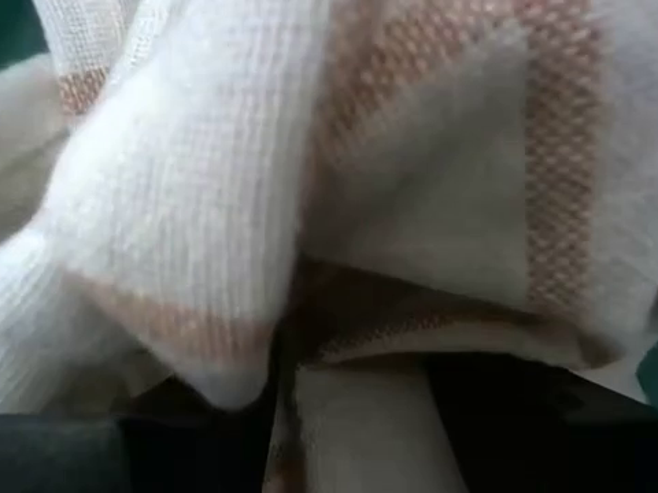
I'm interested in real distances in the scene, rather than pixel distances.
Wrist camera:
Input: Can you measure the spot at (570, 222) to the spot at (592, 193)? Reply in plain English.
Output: The Euclidean distance from the spot at (570, 222) to the spot at (592, 193) measures 0.5 cm.
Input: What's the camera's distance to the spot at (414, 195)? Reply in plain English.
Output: The distance from the camera to the spot at (414, 195) is 6.6 cm.
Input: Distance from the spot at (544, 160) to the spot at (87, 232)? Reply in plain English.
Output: distance from the spot at (87, 232) to the spot at (544, 160) is roughly 6.5 cm
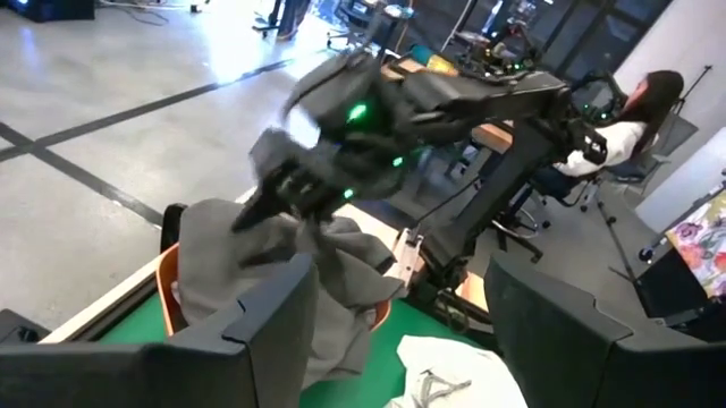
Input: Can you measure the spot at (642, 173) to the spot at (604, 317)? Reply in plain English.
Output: The Euclidean distance from the spot at (642, 173) to the spot at (604, 317) measures 400.4 cm.
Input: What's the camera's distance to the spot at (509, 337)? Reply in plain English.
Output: The distance from the camera to the spot at (509, 337) is 8.8 cm.
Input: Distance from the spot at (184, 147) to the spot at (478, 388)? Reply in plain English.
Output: distance from the spot at (478, 388) to the spot at (184, 147) is roughly 206.4 cm
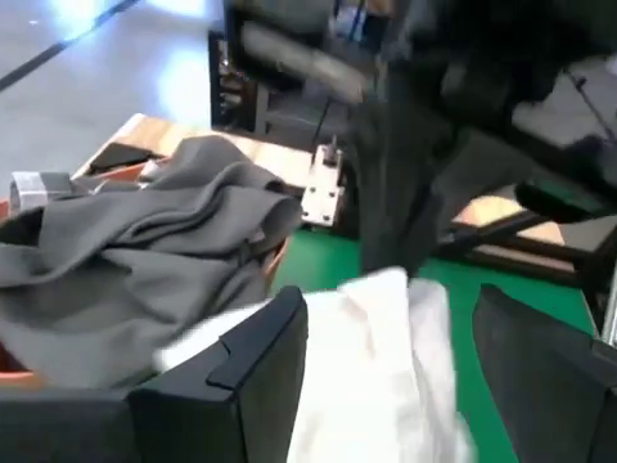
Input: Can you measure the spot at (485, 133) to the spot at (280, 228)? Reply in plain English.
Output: The Euclidean distance from the spot at (485, 133) to the spot at (280, 228) measures 29.0 cm.
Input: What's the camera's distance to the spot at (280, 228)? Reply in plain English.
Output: The distance from the camera to the spot at (280, 228) is 42.4 cm.
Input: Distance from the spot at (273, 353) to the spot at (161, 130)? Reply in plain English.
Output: distance from the spot at (161, 130) to the spot at (273, 353) is roughly 72.2 cm
